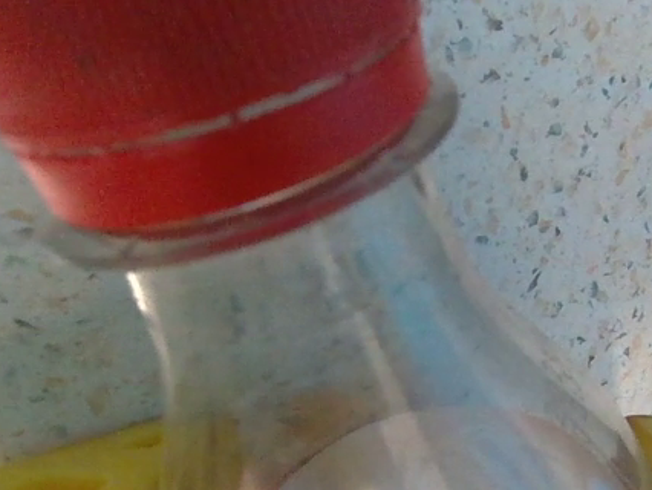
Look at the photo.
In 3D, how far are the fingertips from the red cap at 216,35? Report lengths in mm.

66 mm

